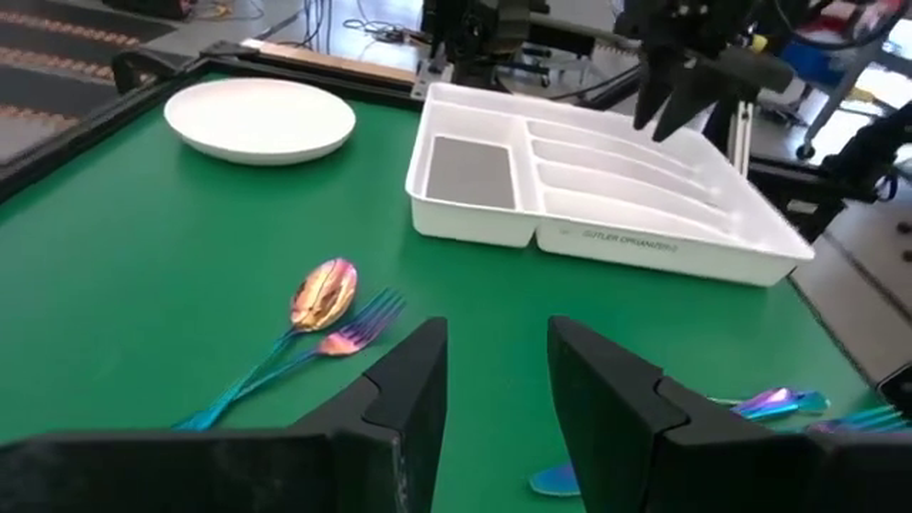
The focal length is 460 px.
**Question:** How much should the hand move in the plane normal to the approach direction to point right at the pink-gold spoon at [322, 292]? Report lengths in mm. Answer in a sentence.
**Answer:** In the gripper frame, pointing the fingers straight at the pink-gold spoon at [322, 292] calls for a shift of 110 millimetres left and 79 millimetres down.

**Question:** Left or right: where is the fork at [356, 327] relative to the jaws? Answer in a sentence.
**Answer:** In the photo, the fork at [356, 327] is found to the left of the gripper.

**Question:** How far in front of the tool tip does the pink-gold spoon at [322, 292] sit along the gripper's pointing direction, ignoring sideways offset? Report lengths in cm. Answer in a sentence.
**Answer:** The pink-gold spoon at [322, 292] lies ahead of the gripper tips, along the gripper axis, by 20.8 centimetres.

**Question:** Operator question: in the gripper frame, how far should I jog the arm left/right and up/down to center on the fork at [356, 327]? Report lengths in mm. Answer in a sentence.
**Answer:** In the end effector's frame, pointing the fingers straight at the fork at [356, 327] calls for a shift of 86 millimetres left and 104 millimetres down.

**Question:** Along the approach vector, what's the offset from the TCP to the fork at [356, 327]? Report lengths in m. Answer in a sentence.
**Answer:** The approach-axis offset between the TCP and the fork at [356, 327] is 0.203 metres.

